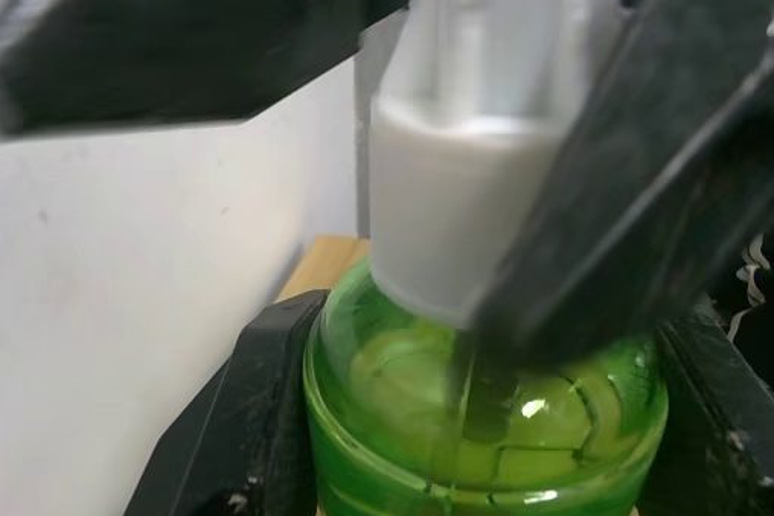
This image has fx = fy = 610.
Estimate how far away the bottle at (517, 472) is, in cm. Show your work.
True size ~ 3.7 cm
Edges: (308, 414), (633, 504)
Apparent size = sqrt((633 - 308)**2 + (504 - 414)**2) = 337 px
Depth = focal length * true size / apparent size = 610 * 3.7 / 337 = 6.7 cm
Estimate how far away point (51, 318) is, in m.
0.27
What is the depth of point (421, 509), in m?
0.06
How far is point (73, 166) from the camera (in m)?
0.27
